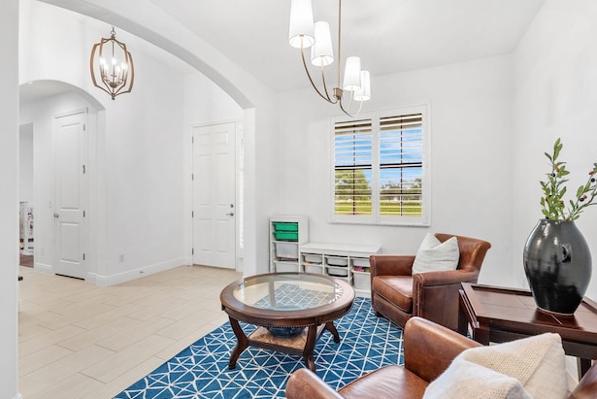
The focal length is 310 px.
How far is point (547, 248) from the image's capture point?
1430mm

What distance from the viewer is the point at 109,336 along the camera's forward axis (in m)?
2.67

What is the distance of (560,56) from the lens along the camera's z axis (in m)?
2.22

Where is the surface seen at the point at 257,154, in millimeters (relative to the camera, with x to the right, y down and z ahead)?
(-542, -594, 4068)

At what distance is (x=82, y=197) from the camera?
14.2ft

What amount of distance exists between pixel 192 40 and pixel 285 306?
2.57 m

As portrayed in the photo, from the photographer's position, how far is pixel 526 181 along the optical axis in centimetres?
288

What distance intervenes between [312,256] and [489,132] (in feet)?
8.20

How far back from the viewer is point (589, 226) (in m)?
1.90

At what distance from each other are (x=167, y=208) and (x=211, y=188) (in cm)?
77

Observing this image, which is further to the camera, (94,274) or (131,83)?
(94,274)

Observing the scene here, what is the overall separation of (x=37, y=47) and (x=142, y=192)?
81.5 inches

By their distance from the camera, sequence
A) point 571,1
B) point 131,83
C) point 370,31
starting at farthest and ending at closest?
1. point 131,83
2. point 370,31
3. point 571,1

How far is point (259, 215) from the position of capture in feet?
13.4

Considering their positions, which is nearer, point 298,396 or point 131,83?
point 298,396

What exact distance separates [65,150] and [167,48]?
2.93 metres

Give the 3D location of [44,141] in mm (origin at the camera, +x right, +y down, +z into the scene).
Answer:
(-4003, -916, 4810)

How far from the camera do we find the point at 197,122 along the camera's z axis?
206 inches

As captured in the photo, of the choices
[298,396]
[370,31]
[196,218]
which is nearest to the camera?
[298,396]

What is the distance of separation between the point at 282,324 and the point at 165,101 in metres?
4.37

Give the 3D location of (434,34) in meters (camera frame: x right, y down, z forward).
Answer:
(1.31, -1.58, 2.94)

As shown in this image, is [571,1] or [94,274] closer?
[571,1]

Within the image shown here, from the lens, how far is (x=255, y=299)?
2.27m
